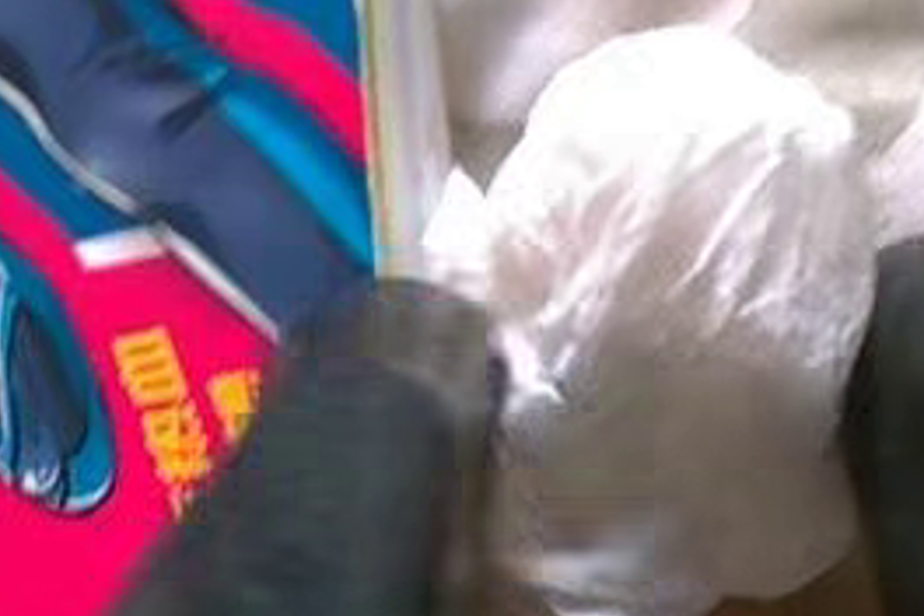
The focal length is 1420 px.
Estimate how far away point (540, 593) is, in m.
0.101
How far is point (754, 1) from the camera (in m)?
0.100
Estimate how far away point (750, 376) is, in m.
0.092
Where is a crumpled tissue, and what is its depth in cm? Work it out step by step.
Position in the image: (670, 313)
Opposite edges: (622, 41), (712, 611)
Span in the image = sqrt((712 - 622)**2 + (611 - 41)**2) = 577 px
Actual span ~ 4.0 cm
Depth = focal length * actual span / span in the image = 1420 * 4.0 / 577 = 9.8 cm
